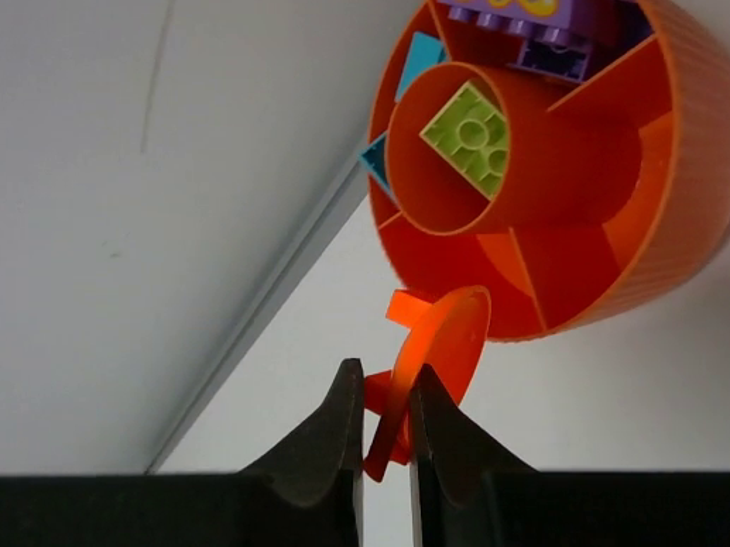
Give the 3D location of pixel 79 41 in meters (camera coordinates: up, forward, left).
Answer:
(0.126, 0.312, 0.154)

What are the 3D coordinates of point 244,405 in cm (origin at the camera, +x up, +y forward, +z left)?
(-14.9, 63.1, 13.5)

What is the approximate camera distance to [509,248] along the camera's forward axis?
0.278 metres

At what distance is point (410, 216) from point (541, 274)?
0.181 feet

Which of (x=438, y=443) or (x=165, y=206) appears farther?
(x=165, y=206)

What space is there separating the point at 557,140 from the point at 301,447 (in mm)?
151

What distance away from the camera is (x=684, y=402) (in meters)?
0.249

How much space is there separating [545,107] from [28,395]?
25.87 inches

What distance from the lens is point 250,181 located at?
0.465 m

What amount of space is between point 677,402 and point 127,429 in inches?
31.30

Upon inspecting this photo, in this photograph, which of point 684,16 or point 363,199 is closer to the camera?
point 684,16

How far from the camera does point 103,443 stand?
0.854m

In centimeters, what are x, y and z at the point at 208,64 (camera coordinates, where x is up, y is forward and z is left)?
(13.0, 35.4, 9.7)

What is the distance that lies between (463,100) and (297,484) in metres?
0.175

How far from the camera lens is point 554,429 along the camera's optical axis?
307 mm

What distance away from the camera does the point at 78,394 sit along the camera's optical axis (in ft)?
2.244

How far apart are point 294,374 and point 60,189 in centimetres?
25.3

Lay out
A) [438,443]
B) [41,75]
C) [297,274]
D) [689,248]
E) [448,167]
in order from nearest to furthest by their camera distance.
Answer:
[438,443] < [689,248] < [448,167] < [41,75] < [297,274]

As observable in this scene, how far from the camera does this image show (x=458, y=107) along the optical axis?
0.708 ft

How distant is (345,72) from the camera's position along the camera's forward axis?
1.322 feet

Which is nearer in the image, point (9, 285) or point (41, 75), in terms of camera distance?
point (41, 75)

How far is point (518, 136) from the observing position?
7.09 inches

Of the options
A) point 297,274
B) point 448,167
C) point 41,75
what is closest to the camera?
point 448,167
